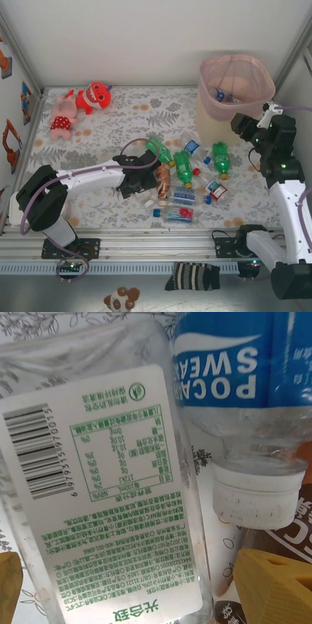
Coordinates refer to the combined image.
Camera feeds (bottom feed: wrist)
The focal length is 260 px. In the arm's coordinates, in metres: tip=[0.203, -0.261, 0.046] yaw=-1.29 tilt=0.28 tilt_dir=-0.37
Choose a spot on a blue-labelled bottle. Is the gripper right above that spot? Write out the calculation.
Blue-labelled bottle: at (242, 377)
Where the gripper would land: (127, 563)
Error right in the picture: about 0.028 m
Error up in the picture: about 0.063 m
Picture right, in the arm's axes = (cos(yaw), sin(yaw)) = (cos(-1.29), sin(-1.29)) = (0.277, -0.961)
Picture up, in the arm's axes = (-sin(yaw), cos(yaw)) = (0.961, 0.277)
Move = error right * picture right + error up * picture up = 0.028 * (0.277, -0.961) + 0.063 * (0.961, 0.277) = (0.068, -0.009) m
Target = tip + move = (0.203, -0.261) + (0.068, -0.009) = (0.271, -0.270) m
Length of the move = sqrt(0.068^2 + (-0.009)^2) = 0.069 m
Lined up (within 0.02 m)? 0.069 >= 0.02, so no
